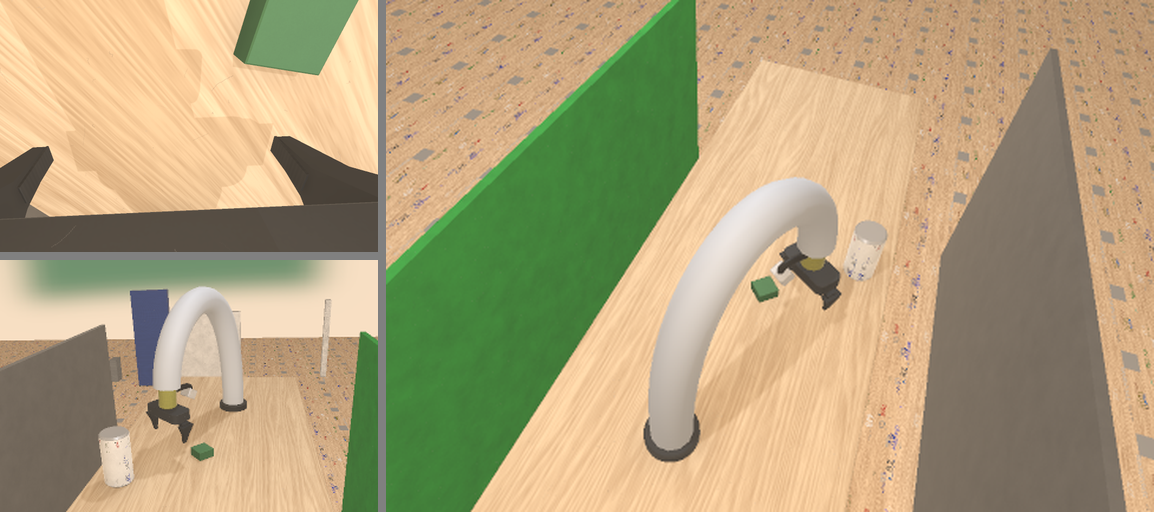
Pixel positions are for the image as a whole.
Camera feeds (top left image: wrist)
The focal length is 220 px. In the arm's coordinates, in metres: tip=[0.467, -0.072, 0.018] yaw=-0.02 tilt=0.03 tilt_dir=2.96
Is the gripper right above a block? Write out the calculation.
Block: at (293, 29)
Going straight down, the gripper lands at: (162, 101)
Gap right in the picture: about 0.064 m
Gap up in the picture: about 0.045 m
Picture right, in the arm's axes = (cos(yaw), sin(yaw)) = (cos(-0.02), sin(-0.02)) = (1.000, -0.020)
Picture up, in the arm's axes = (-sin(yaw), cos(yaw)) = (0.020, 1.000)
Move = gap right * picture right + gap up * picture up = 0.064 * (1.000, -0.020) + 0.045 * (0.020, 1.000) = (0.065, 0.044) m
New position = tip + move = (0.467, -0.072) + (0.065, 0.044) = (0.532, -0.028) m
Length of the move = sqrt(0.065^2 + 0.044^2) = 0.078 m
Lined up (within 0.02 m)? 0.078 >= 0.02, so no
